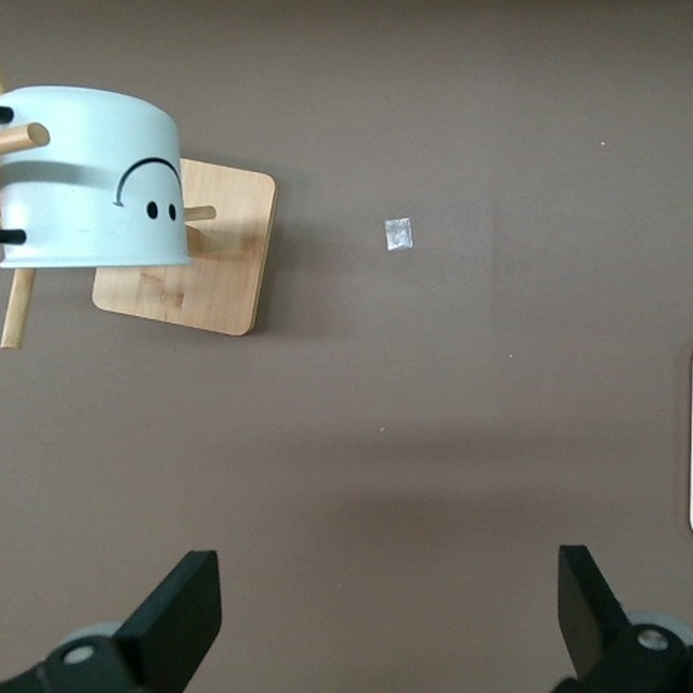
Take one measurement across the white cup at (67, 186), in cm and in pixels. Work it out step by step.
Actual size ≈ 8.4 cm
Opposite edges: (66, 87), (69, 265)
Size in pixels = sqrt((69 - 66)^2 + (265 - 87)^2) = 178 px
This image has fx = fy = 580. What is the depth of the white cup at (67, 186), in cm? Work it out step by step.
Depth = focal length * actual size / size in pixels = 580 * 8.4 / 178 = 27.4 cm
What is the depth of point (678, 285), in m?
0.56
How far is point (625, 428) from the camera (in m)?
0.57
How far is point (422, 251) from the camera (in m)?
0.57
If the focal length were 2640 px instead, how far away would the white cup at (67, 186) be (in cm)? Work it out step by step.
Depth = focal length * actual size / size in pixels = 2640 * 8.4 / 178 = 124.6 cm
